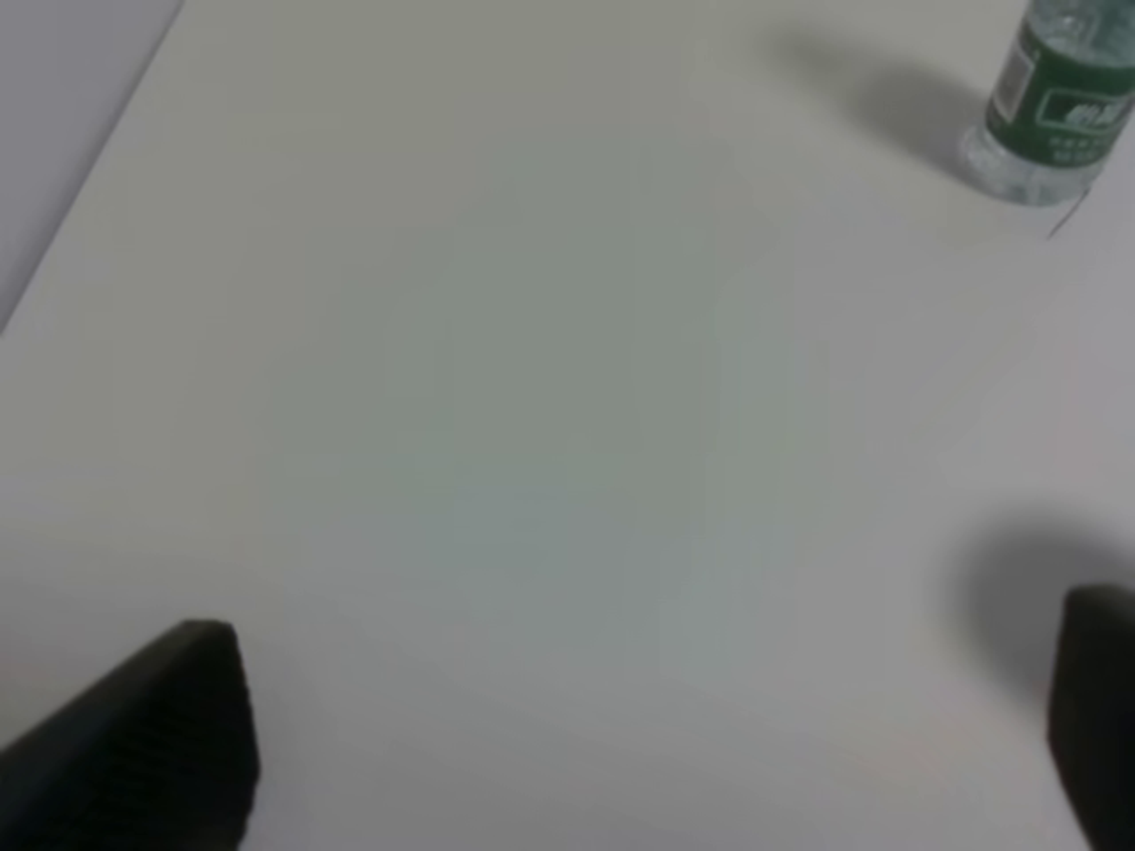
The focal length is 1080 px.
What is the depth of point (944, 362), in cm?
45.4
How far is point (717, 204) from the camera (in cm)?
51.7
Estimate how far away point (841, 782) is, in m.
0.338
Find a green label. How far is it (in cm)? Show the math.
Pixel: (1057, 110)
Edges: (999, 80), (1122, 130)
Size in the image = √((1122 - 999)² + (130 - 80)²) = 133 px
Actual size ≈ 5.4 cm
Depth = focal length · actual size / size in the image = 1080 · 5.4 / 133 = 43.8 cm
